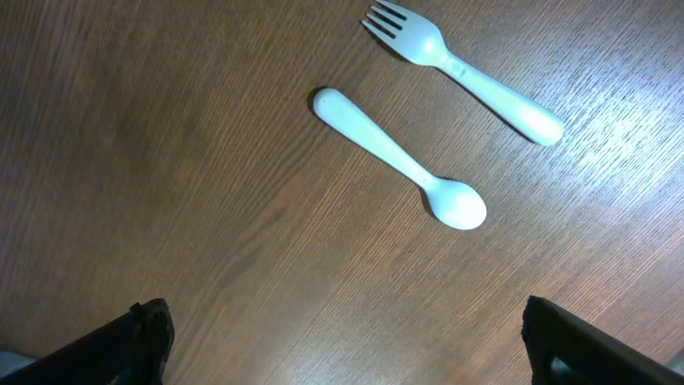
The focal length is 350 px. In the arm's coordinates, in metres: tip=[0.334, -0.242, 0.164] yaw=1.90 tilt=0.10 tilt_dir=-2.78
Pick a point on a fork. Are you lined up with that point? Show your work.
Fork: at (412, 35)
Going straight down, the gripper lands at: (341, 162)
Offset right in the picture ≈ 0.044 m
Offset up in the picture ≈ 0.085 m
Picture right, in the arm's axes = (cos(yaw), sin(yaw)) = (cos(1.90), sin(1.90)) = (-0.323, 0.946)
Picture up, in the arm's axes = (-sin(yaw), cos(yaw)) = (-0.946, -0.323)
Move = offset right × picture right + offset up × picture up = 0.044 × (-0.323, 0.946) + 0.085 × (-0.946, -0.323) = (-0.095, 0.014) m
Target = tip + move = (0.334, -0.242) + (-0.095, 0.014) = (0.239, -0.228) m
Length of the move = √((-0.095)² + 0.014²) = 0.096 m
Lined up (within 0.02 m)? 0.096 ≥ 0.02, so no
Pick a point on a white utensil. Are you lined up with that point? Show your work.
White utensil: at (456, 203)
Going straight down, the gripper lands at: (341, 162)
Offset right in the picture ≈ 0.086 m
Offset up in the picture ≈ -0.029 m
Picture right, in the arm's axes = (cos(yaw), sin(yaw)) = (cos(1.90), sin(1.90)) = (-0.323, 0.946)
Picture up, in the arm's axes = (-sin(yaw), cos(yaw)) = (-0.946, -0.323)
Move = offset right × picture right + offset up × picture up = 0.086 × (-0.323, 0.946) + (-0.029) × (-0.946, -0.323) = (0.000, 0.091) m
Target = tip + move = (0.334, -0.242) + (0.000, 0.091) = (0.334, -0.151) m
Length of the move = √(0.000² + 0.091²) = 0.091 m
Lined up (within 0.02 m)? 0.091 ≥ 0.02, so no
